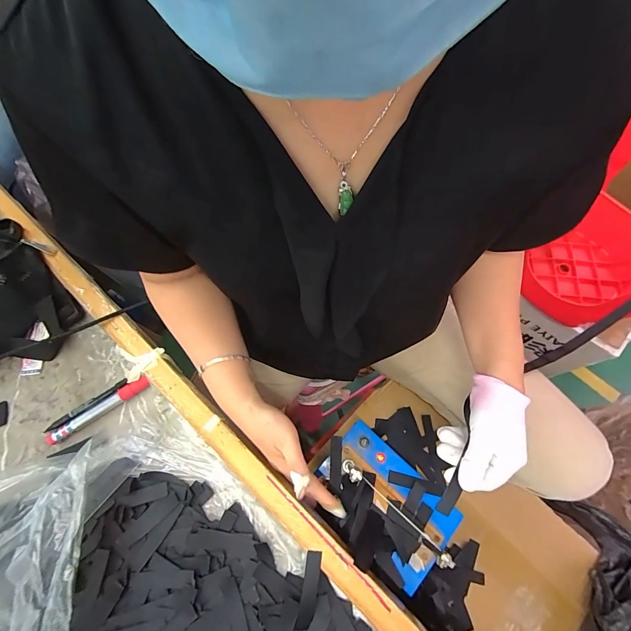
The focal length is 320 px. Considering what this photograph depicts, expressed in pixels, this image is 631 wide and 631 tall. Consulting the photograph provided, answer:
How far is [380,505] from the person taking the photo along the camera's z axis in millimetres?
417

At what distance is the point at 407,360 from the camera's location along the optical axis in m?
0.53

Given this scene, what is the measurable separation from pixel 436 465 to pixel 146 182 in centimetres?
57.2

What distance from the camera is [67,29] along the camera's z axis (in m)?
0.16

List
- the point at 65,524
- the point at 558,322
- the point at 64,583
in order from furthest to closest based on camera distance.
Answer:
the point at 558,322, the point at 65,524, the point at 64,583

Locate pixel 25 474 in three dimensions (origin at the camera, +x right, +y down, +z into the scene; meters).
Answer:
(-0.314, 0.172, 0.351)

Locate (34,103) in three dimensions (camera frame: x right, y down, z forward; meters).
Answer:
(-0.149, -0.113, 0.172)

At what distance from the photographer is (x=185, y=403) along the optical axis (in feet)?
1.31

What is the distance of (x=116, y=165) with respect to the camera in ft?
0.64

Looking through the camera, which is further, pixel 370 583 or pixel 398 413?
pixel 398 413

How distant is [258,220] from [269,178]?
0.105 ft

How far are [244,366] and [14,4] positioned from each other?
31.8cm

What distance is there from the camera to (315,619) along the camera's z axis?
32.7 cm

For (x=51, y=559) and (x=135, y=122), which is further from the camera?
(x=51, y=559)

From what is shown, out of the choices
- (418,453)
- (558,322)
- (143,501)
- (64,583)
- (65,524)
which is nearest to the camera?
(64,583)

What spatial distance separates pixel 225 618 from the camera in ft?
1.06

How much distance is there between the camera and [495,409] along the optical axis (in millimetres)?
343

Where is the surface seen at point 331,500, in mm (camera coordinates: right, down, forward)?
(18, 209, 365)

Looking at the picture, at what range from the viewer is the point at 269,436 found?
1.171 ft

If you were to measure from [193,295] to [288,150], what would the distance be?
23.8 centimetres

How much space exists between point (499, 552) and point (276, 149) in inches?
25.12

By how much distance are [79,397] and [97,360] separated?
51mm

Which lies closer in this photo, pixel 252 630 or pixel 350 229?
pixel 350 229
